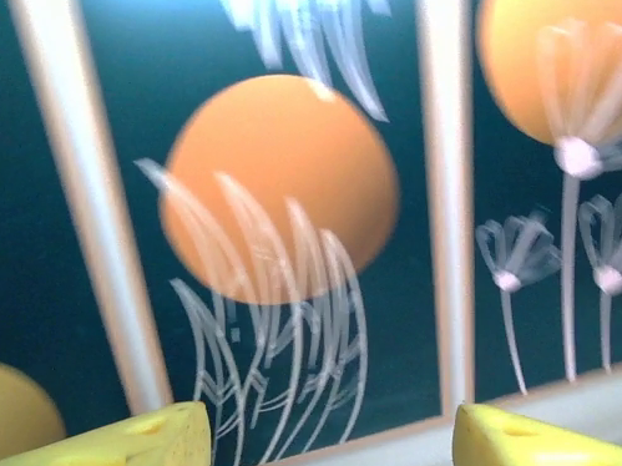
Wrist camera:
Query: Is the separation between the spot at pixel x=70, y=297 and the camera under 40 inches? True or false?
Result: True
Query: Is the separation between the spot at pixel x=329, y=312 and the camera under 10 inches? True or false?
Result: False
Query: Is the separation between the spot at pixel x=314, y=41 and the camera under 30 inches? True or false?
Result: True
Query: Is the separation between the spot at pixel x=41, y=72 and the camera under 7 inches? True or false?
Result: False
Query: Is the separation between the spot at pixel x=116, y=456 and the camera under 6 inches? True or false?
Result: True
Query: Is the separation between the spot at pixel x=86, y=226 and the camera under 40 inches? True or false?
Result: True
